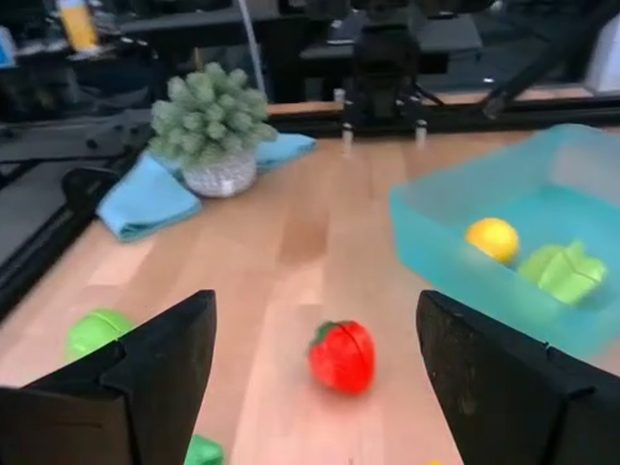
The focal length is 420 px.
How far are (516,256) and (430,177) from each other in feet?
0.351

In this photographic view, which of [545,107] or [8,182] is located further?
[8,182]

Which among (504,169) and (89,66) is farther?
(89,66)

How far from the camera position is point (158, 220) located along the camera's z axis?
469 millimetres

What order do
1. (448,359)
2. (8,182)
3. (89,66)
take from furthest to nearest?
1. (8,182)
2. (89,66)
3. (448,359)

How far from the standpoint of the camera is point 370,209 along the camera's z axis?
47.8cm

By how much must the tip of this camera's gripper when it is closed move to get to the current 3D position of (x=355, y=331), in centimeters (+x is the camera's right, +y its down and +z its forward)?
(2.8, 4.6, 17.2)

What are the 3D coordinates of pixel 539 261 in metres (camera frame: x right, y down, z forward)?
(0.174, 0.022, 0.329)

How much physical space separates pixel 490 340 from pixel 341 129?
23.53 inches

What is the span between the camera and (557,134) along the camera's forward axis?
46.7cm

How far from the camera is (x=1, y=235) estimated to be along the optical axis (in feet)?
6.575

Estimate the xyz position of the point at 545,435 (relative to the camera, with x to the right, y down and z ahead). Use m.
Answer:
(0.036, 0.031, 0.066)

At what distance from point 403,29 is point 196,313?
575mm

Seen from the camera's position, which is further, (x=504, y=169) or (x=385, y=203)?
(x=385, y=203)

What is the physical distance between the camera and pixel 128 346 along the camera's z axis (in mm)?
69

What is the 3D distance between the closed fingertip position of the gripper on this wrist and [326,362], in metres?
0.179

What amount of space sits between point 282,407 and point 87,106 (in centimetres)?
376.8

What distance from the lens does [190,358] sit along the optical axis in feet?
0.264

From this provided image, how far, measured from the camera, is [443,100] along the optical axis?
0.708m

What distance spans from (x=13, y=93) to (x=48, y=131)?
20.96 inches

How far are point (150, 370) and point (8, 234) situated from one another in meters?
2.468

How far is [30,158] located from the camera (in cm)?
283.3

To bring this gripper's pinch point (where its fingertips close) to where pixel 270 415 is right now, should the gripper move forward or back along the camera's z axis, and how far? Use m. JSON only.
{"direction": "forward", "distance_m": 0.166}

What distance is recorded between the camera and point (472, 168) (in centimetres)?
41.7

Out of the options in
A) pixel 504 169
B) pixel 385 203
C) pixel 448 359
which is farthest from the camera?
pixel 385 203

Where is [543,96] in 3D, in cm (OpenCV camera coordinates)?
(38.1, -22.4, 71.1)

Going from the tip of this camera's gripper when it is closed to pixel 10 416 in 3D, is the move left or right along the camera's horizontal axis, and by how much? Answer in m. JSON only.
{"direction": "left", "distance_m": 0.028}
